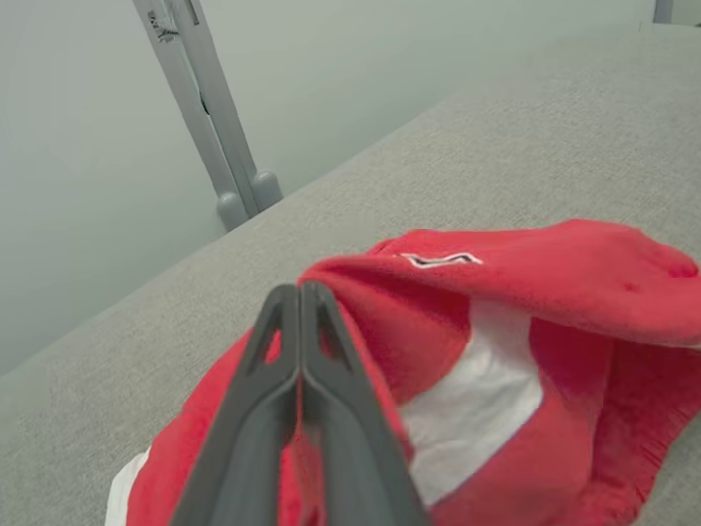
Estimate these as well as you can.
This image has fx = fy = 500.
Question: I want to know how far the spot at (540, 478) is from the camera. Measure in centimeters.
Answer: 16.9 cm

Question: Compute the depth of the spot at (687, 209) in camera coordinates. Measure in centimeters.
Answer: 35.7 cm

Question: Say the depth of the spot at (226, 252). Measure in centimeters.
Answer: 42.2 cm

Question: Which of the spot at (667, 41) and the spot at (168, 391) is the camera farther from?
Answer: the spot at (667, 41)

